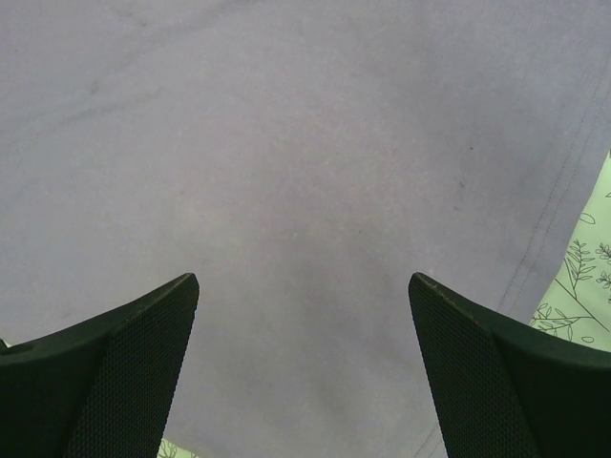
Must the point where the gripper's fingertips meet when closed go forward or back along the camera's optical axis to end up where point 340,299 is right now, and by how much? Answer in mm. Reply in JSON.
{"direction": "forward", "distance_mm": 88}

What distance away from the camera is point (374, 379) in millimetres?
233

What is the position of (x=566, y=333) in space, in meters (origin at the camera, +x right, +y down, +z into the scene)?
(0.152, 0.058, 0.215)

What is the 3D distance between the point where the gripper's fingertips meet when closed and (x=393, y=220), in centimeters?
10.4

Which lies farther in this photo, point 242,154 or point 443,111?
point 242,154

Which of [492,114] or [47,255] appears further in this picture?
[47,255]

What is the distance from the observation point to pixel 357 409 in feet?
0.768

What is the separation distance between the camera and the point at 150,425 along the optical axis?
0.343ft

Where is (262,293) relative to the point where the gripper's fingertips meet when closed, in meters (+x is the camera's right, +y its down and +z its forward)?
(-0.027, 0.020, 0.096)

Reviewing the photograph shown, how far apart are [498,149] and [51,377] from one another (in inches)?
9.36

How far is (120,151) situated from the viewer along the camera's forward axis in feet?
0.865

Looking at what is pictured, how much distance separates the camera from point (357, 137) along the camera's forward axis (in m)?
0.237

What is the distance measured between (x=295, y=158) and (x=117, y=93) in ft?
0.456

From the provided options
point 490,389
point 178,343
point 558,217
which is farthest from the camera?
point 558,217

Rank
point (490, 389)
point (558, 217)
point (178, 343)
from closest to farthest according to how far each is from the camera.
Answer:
point (490, 389) < point (178, 343) < point (558, 217)

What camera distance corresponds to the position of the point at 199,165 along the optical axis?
0.833 ft

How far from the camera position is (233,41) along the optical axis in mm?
252

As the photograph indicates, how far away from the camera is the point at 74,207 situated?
269 mm

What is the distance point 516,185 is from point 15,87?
0.358 meters

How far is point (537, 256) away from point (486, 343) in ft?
0.537

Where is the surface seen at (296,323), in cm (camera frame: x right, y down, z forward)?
(-0.6, 5.8, 24.1)

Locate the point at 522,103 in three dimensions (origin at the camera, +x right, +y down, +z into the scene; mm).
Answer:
(129, -78, 222)

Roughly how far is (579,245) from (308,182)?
0.164 m

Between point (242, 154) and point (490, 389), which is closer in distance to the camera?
point (490, 389)

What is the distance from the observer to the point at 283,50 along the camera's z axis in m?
0.246

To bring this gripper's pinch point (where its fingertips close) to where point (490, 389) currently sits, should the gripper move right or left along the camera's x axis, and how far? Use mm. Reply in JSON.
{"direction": "right", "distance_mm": 43}

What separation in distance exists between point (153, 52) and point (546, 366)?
289mm
